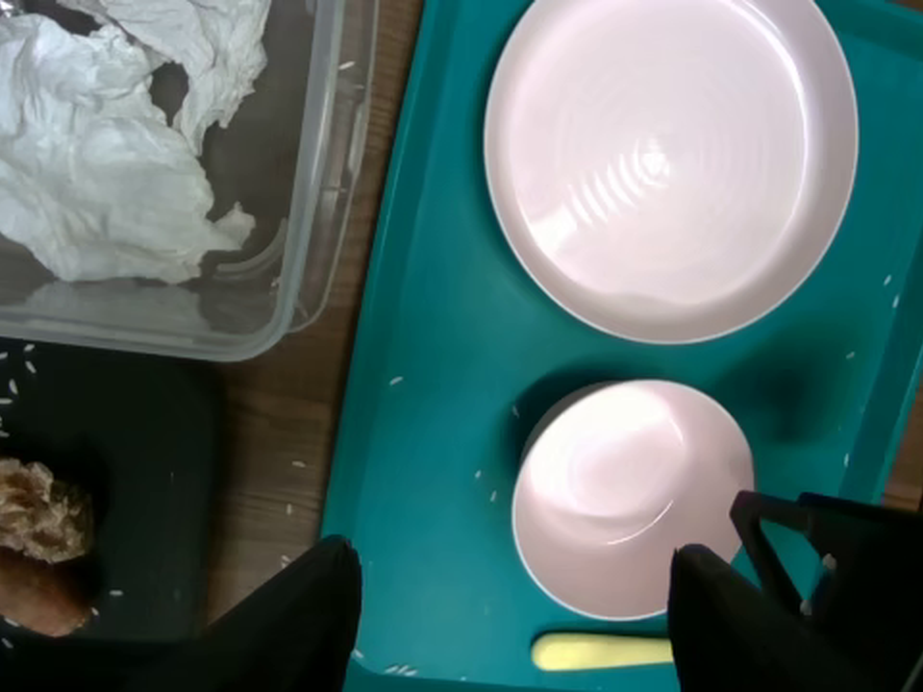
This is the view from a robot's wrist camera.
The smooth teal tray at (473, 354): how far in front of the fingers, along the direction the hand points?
20.9 cm

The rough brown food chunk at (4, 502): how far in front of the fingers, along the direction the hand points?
14.1 cm

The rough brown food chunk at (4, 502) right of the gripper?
no

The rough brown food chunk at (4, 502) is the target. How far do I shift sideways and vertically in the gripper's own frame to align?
22.3 cm to the left / 10.7 cm down

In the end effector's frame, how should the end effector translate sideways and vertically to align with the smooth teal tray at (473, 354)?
2.1 cm to the left / 6.9 cm down

